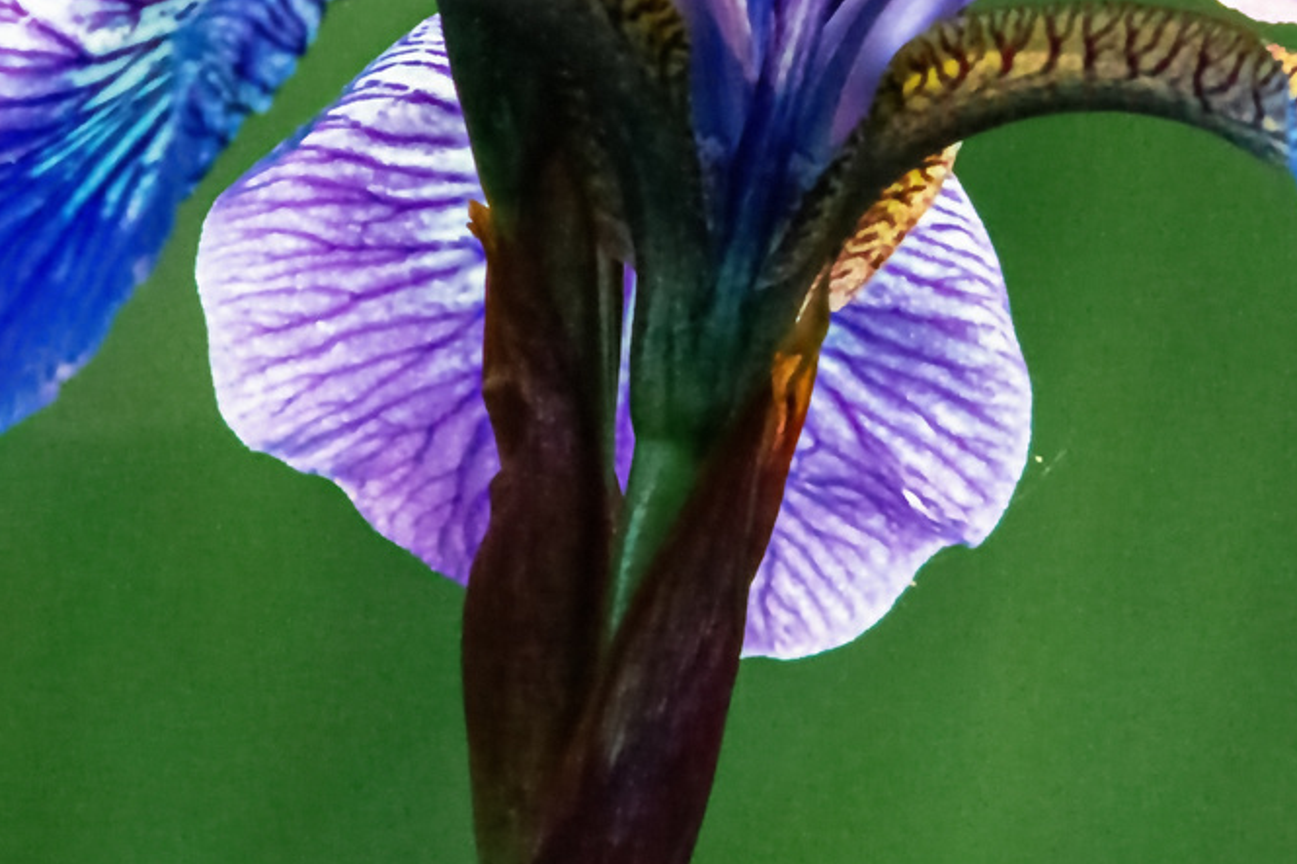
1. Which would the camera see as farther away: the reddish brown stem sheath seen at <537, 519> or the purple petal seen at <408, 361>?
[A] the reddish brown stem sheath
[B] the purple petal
B
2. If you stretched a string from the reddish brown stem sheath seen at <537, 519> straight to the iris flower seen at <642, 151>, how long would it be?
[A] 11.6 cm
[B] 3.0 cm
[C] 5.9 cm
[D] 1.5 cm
D
